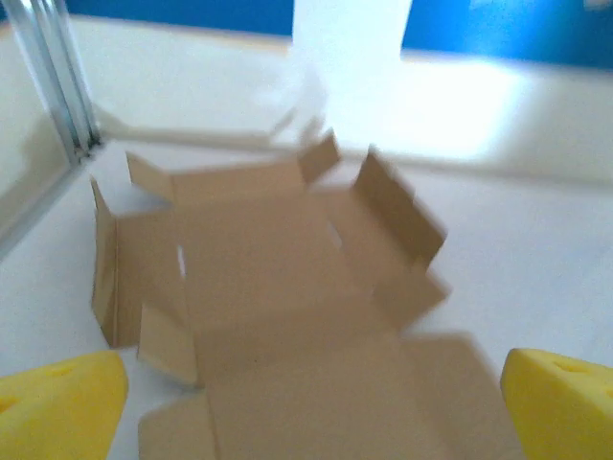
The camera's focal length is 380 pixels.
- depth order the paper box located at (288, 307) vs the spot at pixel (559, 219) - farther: the spot at pixel (559, 219)
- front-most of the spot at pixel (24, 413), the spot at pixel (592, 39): the spot at pixel (24, 413)
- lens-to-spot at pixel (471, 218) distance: 42.0 centimeters
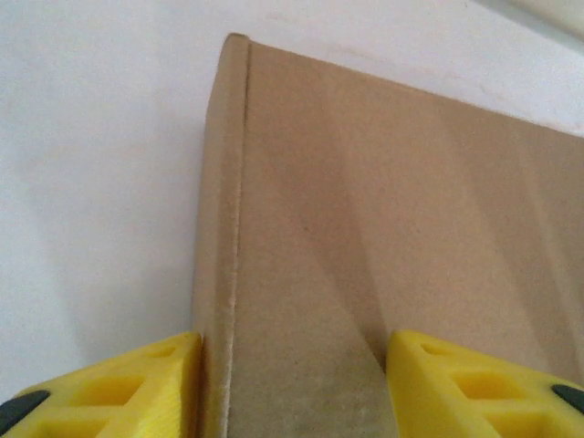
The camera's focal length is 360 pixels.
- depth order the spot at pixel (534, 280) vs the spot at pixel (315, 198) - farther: the spot at pixel (534, 280)
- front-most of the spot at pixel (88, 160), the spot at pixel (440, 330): the spot at pixel (440, 330)
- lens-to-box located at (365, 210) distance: 10.4 centimeters
